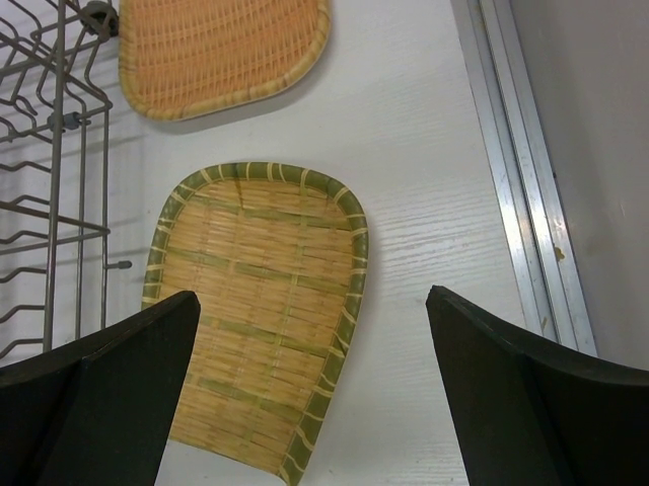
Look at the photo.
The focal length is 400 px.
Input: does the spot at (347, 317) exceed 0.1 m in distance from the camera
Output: yes
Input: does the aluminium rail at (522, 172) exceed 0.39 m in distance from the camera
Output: no
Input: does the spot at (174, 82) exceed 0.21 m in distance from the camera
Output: yes
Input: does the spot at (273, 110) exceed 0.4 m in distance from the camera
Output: no
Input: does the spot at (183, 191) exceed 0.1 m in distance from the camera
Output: yes
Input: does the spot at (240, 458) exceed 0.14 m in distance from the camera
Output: yes
